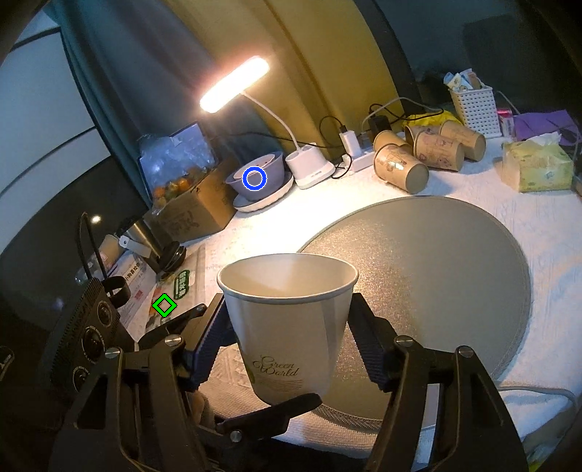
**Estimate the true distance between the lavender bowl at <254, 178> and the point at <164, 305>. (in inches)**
13.8 inches

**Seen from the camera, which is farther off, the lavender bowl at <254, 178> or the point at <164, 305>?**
the lavender bowl at <254, 178>

